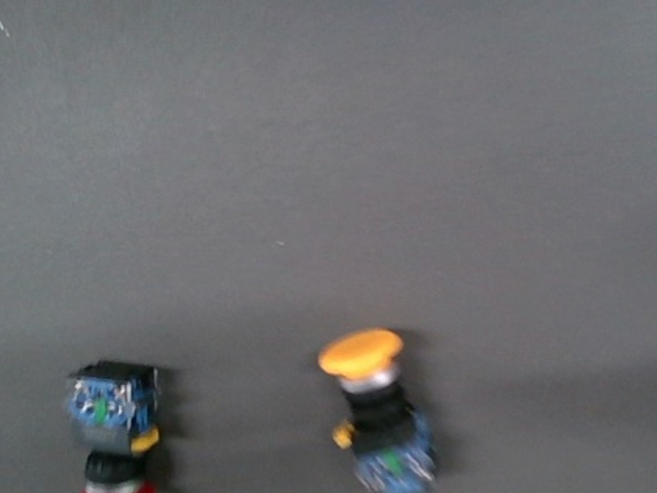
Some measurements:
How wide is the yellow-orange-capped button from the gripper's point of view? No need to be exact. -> 39 millimeters
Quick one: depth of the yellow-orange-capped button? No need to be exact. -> 282 millimeters
